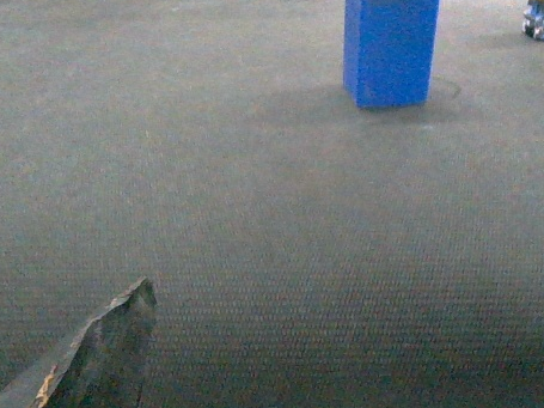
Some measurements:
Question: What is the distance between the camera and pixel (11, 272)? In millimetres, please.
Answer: 194 mm

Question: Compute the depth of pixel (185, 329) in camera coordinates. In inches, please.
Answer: 6.8 in

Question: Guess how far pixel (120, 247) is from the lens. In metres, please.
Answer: 0.200 m

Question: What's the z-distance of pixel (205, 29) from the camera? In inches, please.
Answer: 19.2 in

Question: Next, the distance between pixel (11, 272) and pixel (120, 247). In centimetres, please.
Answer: 4.1 cm

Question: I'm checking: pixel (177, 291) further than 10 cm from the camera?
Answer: yes

